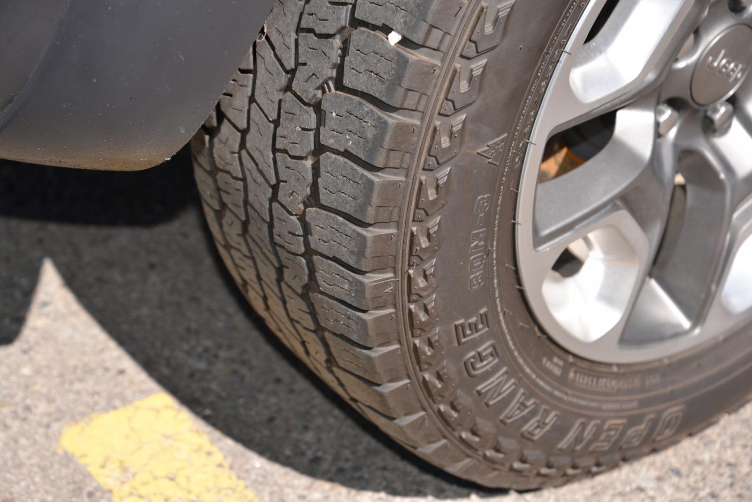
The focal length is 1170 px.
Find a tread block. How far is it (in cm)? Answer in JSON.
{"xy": [367, 131], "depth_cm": 56.9}
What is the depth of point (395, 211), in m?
0.59
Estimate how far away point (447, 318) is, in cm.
63.3
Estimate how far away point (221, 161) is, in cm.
63.8
